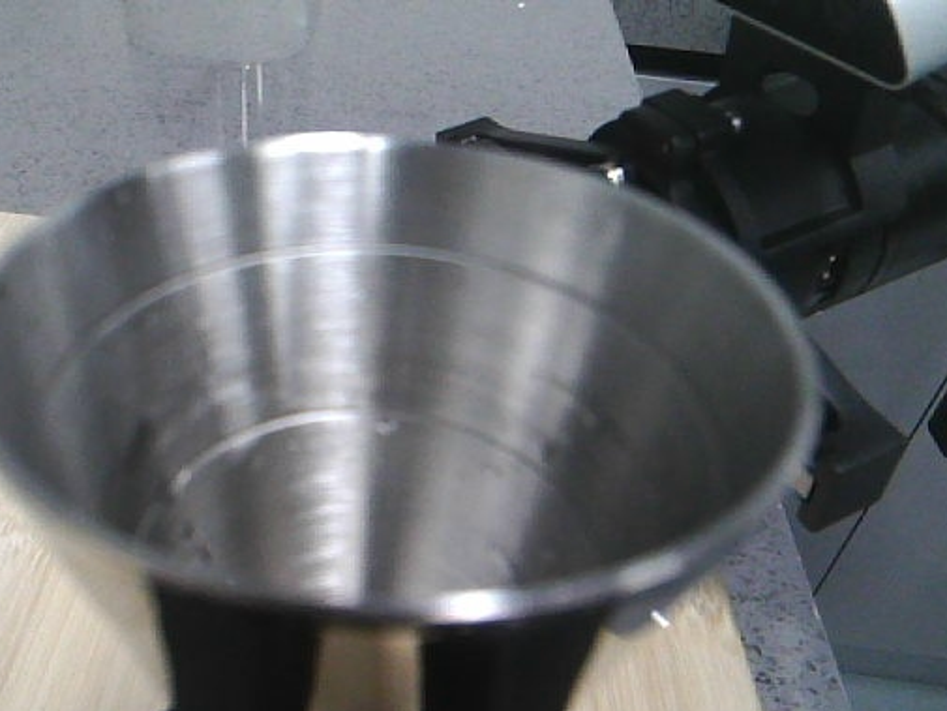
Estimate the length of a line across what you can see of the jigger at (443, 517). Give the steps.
True size ≈ 5.2 cm
Edges: (34, 516), (754, 518)
Size in pixels = √((754 − 34)² + (518 − 516)²) = 720 px
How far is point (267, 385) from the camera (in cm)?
11.9
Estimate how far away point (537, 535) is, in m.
0.118
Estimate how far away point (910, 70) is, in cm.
18.3
